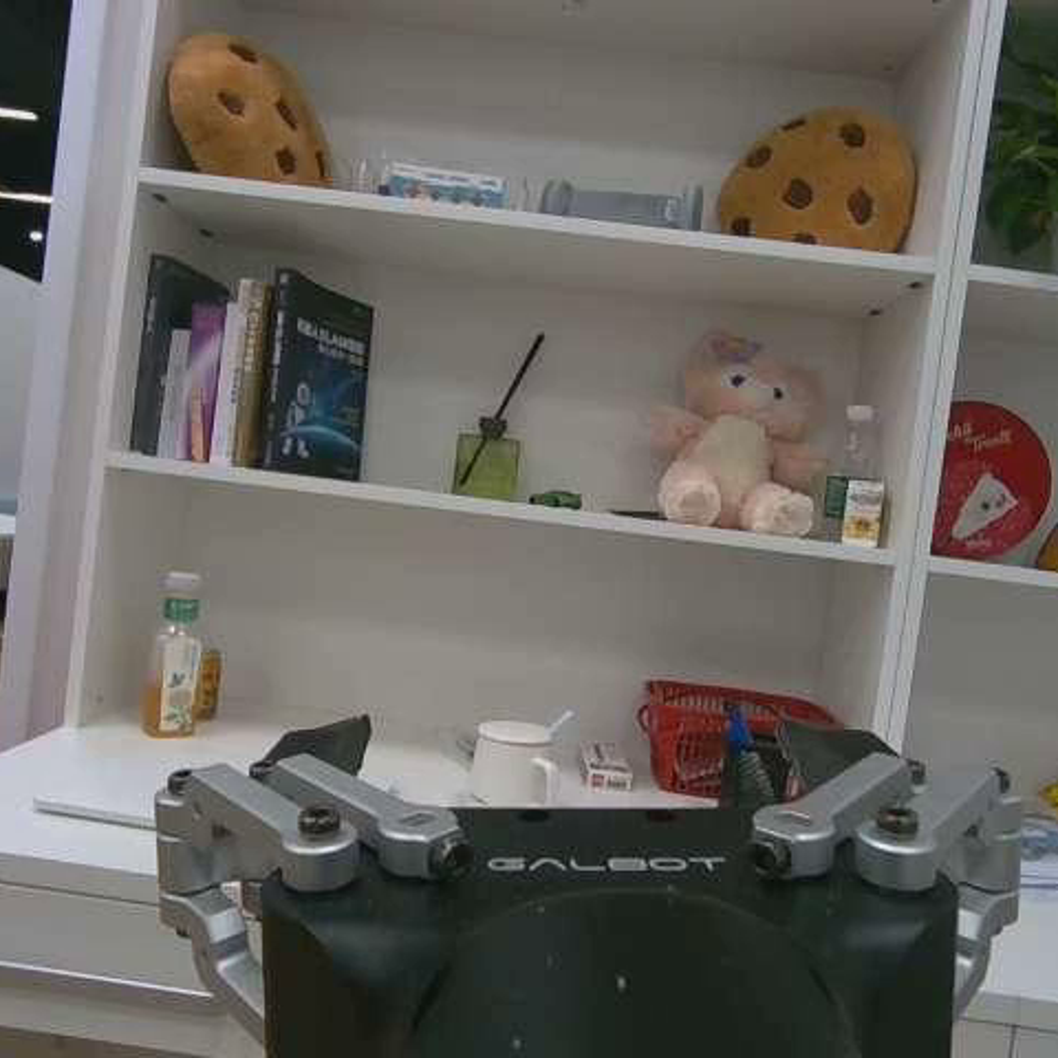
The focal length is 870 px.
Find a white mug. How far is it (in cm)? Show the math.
Location: (512, 770)
Endpoints: (472, 763), (554, 763)
Span in pixels = 554 - 472 = 82 px
True span ≈ 9.0 cm
Distance = focal length * true span / span in pixels = 870 * 9.0 / 82 = 95.5 cm
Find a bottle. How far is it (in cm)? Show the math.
Location: (175, 662)
Endpoints: (166, 738), (181, 573)
Span in pixels = sqrt((181 - 166)^2 + (738 - 573)^2) = 166 px
True span ≈ 20.4 cm
Distance = focal length * true span / span in pixels = 870 * 20.4 / 166 = 106.9 cm
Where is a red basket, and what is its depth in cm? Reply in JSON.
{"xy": [684, 715], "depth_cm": 106.4}
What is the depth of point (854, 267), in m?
1.01
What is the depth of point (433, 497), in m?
1.01
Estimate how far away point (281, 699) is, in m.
1.28
